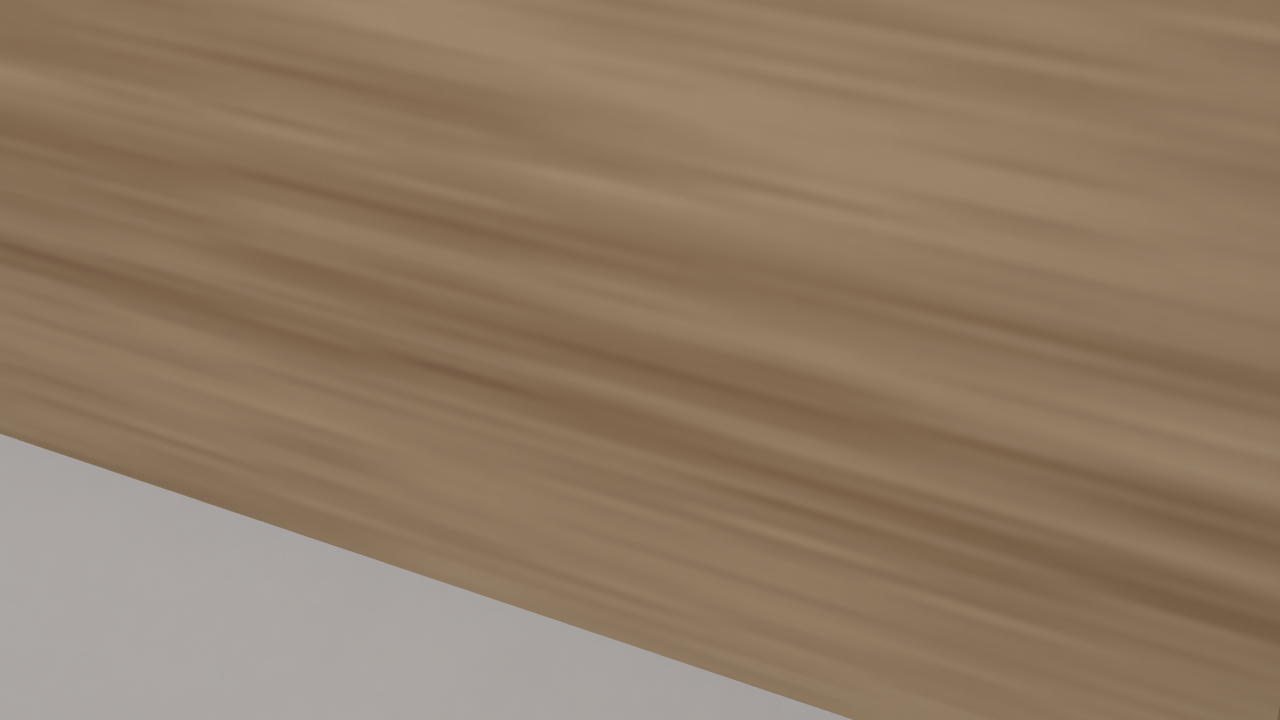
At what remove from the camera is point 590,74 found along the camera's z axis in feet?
0.977

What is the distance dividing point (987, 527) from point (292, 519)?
143 millimetres

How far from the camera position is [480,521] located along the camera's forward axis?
354 mm

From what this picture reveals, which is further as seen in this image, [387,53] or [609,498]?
[609,498]

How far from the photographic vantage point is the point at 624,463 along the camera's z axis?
331mm

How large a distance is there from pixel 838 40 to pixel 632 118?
0.124 ft

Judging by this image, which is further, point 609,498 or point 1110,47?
point 609,498

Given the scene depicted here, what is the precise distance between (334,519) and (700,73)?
0.130 m

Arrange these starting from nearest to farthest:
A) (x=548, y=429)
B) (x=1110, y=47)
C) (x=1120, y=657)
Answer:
(x=1110, y=47) → (x=1120, y=657) → (x=548, y=429)

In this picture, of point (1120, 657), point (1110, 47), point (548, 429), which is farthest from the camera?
point (548, 429)

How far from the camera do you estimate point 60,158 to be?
1.191 feet

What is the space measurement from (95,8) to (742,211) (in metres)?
0.126

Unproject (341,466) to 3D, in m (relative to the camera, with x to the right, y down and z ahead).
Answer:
(-0.056, 0.020, 0.365)

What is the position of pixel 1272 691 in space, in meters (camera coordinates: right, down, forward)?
(0.094, 0.049, 0.290)

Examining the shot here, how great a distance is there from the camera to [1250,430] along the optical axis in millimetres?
272

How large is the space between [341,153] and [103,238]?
64mm

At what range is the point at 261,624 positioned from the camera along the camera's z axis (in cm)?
35.5

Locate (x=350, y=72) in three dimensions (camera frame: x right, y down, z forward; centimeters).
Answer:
(-4.7, -4.7, 32.0)

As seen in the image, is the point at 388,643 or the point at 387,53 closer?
the point at 387,53

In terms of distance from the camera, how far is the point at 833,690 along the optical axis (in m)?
0.331

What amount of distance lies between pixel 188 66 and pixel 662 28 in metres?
0.095

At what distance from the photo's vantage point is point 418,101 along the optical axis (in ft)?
1.038

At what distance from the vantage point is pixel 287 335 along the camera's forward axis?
35.6cm
